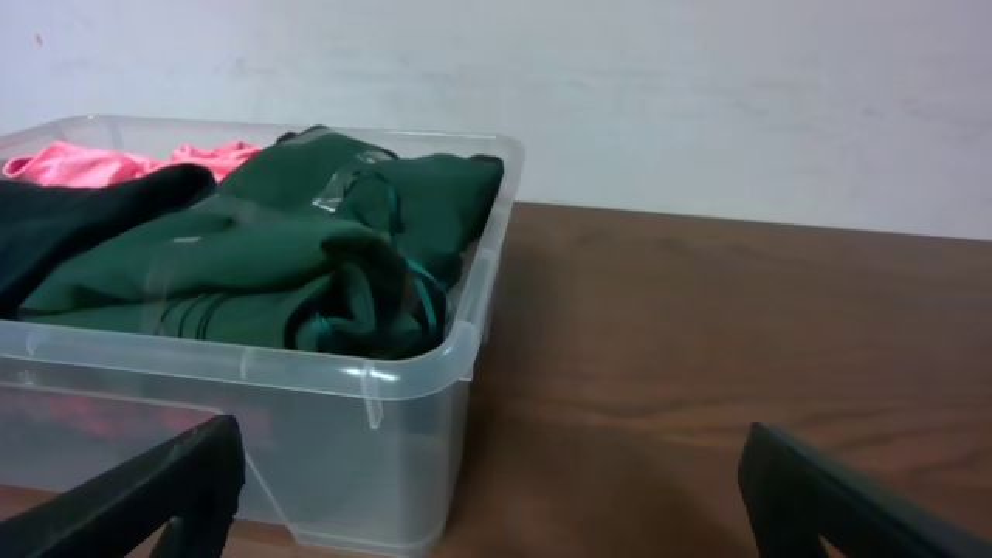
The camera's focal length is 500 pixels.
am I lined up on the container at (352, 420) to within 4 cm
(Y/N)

N

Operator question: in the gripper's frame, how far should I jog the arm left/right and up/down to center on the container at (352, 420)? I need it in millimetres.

49 mm to the left, then 49 mm down

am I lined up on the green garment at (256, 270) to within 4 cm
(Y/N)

N

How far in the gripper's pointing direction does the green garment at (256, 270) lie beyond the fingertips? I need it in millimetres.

82 mm

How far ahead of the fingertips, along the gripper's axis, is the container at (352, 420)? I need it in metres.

0.068 m

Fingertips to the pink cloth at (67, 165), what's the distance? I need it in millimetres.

387 mm

